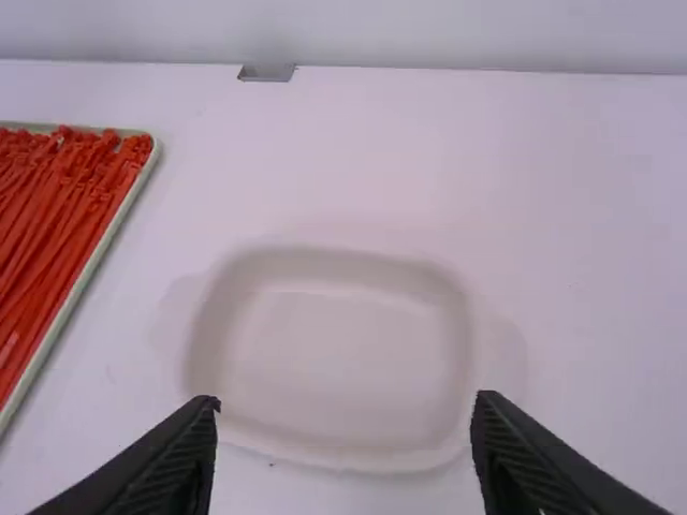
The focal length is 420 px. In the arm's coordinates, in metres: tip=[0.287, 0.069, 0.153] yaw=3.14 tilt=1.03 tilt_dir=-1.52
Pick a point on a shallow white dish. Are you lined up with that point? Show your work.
Shallow white dish: at (333, 353)
Going straight down, the gripper lands at: (378, 488)
Offset right in the picture ≈ -0.028 m
Offset up in the picture ≈ 0.087 m
Picture right, in the arm's axes = (cos(yaw), sin(yaw)) = (cos(3.14), sin(3.14)) = (-1.000, 0.002)
Picture up, in the arm's axes = (-sin(yaw), cos(yaw)) = (-0.002, -1.000)
Move = offset right × picture right + offset up × picture up = -0.028 × (-1.000, 0.002) + 0.087 × (-0.002, -1.000) = (0.028, -0.087) m
Target = tip + move = (0.287, 0.069) + (0.028, -0.087) = (0.315, -0.018) m
Length of the move = √(0.028² + (-0.087)²) = 0.091 m
Lined up (within 0.02 m)? 0.091 ≥ 0.02, so no
